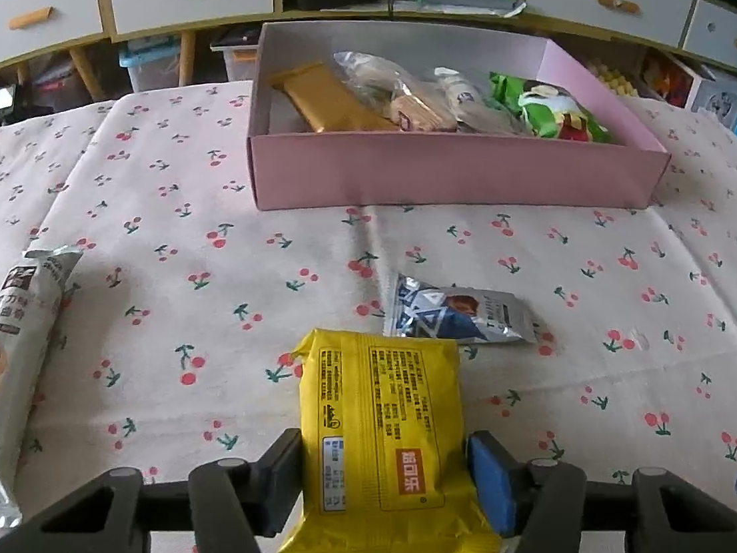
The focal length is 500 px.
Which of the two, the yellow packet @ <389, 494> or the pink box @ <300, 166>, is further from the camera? pink box
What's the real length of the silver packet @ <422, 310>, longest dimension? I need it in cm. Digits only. 6.3
